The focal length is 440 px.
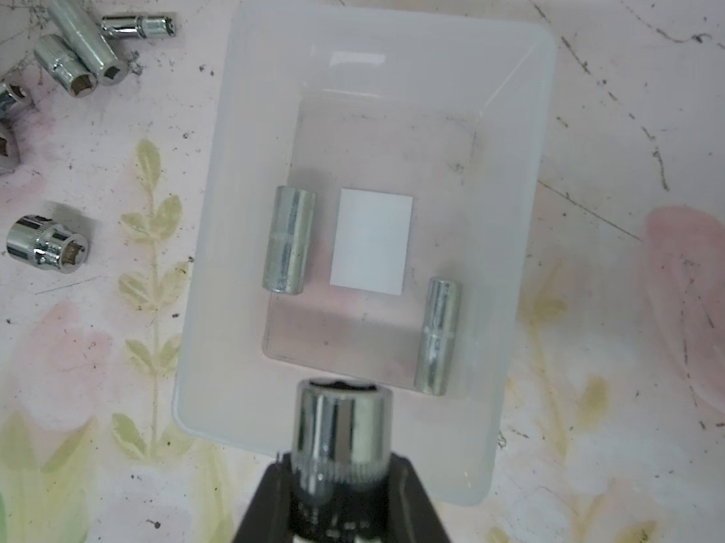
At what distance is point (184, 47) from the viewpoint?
0.222 metres

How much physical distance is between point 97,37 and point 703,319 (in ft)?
1.052

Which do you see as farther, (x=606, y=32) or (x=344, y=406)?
(x=606, y=32)

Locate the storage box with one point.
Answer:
(518, 121)

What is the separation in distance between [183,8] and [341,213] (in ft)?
0.447

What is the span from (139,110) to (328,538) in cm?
22.3

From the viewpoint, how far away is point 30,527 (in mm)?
241

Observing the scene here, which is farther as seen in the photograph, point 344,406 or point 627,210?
point 627,210

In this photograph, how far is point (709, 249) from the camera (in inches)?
8.17

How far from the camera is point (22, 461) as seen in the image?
24.0cm

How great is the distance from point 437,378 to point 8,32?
295 millimetres

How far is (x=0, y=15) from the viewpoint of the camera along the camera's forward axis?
22.9 centimetres

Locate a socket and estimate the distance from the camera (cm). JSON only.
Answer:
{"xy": [343, 432], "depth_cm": 8.4}

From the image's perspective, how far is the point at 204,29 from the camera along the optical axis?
0.723 feet

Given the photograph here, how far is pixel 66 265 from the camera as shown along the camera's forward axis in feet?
0.715

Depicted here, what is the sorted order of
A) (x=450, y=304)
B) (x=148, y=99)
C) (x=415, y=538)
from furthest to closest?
1. (x=148, y=99)
2. (x=450, y=304)
3. (x=415, y=538)

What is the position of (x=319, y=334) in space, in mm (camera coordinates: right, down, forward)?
(-22, 29, 221)

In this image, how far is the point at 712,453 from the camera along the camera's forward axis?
0.212m

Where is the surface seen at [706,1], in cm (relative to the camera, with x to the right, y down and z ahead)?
(15.6, -11.5, 20.2)
